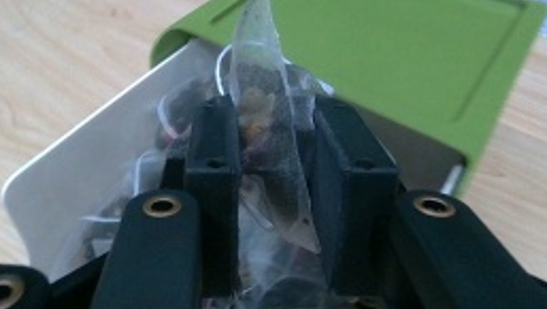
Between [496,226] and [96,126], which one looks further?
[496,226]

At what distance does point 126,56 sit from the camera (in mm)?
400

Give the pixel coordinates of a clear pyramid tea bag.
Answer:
[264, 88]

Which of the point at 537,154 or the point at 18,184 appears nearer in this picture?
the point at 18,184

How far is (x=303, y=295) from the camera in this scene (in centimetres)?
17.6

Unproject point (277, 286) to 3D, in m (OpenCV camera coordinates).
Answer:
(0.001, 0.048, 0.175)

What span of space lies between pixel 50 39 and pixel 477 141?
1.277ft

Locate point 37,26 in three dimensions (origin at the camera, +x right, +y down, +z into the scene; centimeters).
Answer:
(-23.4, -12.6, 42.8)

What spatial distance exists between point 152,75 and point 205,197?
146 millimetres

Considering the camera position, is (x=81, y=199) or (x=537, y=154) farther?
(x=537, y=154)

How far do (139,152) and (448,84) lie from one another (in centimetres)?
14.2

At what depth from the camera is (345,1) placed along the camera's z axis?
238 mm

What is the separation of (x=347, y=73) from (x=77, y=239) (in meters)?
0.142

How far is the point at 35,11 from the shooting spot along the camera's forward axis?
445mm

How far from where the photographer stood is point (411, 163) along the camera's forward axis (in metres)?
0.190

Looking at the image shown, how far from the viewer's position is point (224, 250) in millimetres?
80

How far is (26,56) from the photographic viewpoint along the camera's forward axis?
395mm

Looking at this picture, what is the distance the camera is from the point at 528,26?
219mm
